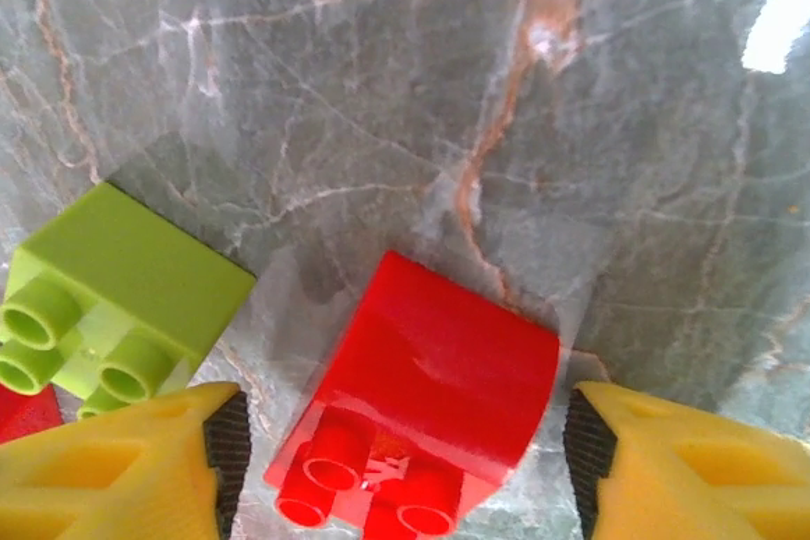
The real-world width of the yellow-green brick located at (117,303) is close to thirty-one millimetres.
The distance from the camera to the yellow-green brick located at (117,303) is eighty-one millimetres.
